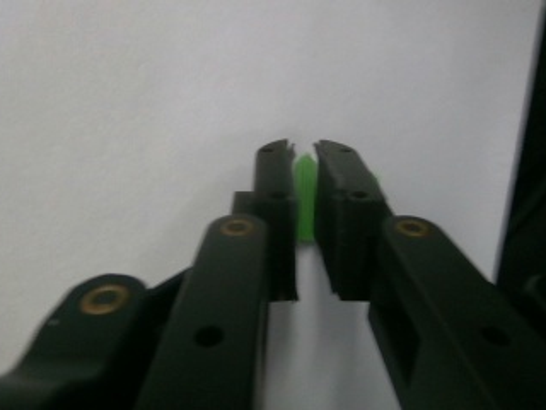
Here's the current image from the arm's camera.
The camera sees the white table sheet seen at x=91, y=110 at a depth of 4.3 inches.
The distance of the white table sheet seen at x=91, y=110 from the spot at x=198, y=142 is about 1.3 inches.
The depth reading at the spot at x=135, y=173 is 4.3 inches.
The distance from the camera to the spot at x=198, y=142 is 4.4 inches.
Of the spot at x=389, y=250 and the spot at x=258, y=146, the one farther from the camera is the spot at x=258, y=146.
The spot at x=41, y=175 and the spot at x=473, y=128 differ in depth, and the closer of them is the spot at x=41, y=175.
